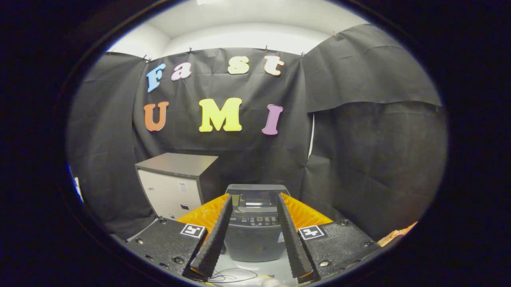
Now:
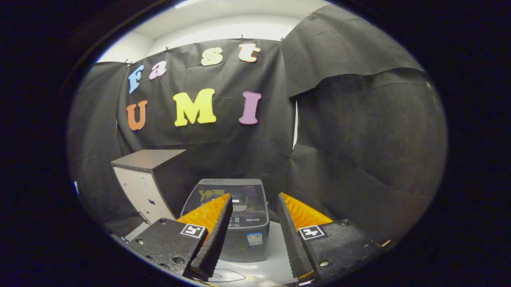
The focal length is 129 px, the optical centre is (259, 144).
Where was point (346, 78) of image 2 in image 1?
[363, 105]
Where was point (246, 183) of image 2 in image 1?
[271, 188]
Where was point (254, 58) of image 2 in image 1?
[278, 71]
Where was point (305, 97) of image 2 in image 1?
[323, 113]
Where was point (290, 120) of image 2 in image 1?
[307, 133]
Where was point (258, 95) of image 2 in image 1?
[281, 109]
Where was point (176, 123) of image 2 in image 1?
[201, 129]
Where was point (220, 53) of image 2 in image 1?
[246, 63]
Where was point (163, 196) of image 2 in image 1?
[202, 202]
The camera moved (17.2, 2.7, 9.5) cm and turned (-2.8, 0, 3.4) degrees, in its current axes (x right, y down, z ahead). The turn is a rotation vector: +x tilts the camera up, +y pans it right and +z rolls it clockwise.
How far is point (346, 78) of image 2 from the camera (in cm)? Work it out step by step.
Match in image 1: (363, 105)
Lens distortion: too large to triangulate
Depth by eye: about 39.1 cm
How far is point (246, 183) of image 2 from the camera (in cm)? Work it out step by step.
Match in image 1: (271, 188)
Lens distortion: too large to triangulate
Depth by eye: about 67.0 cm
